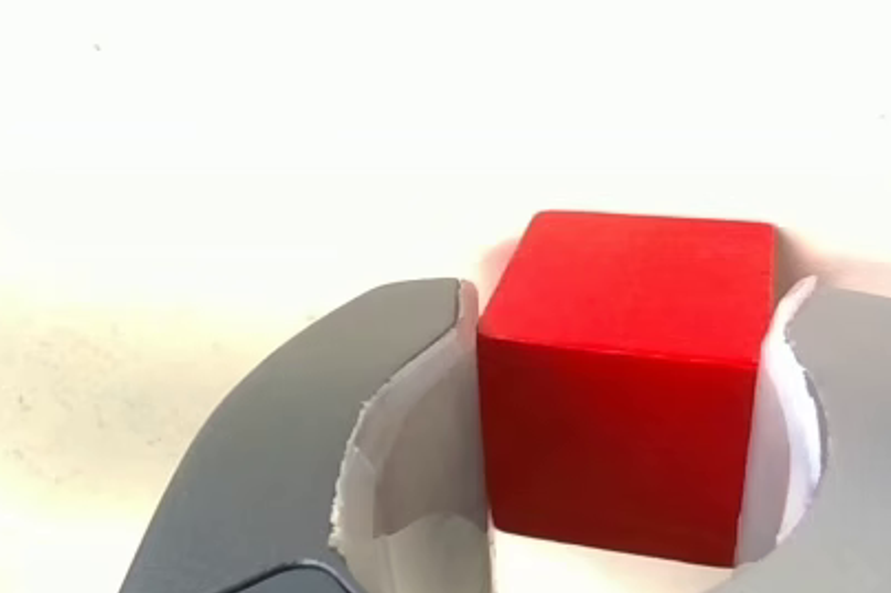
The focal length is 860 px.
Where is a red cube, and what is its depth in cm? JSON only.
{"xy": [623, 325], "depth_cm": 11.6}
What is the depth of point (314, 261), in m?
0.175
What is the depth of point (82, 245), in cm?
19.2
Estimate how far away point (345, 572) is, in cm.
7.3
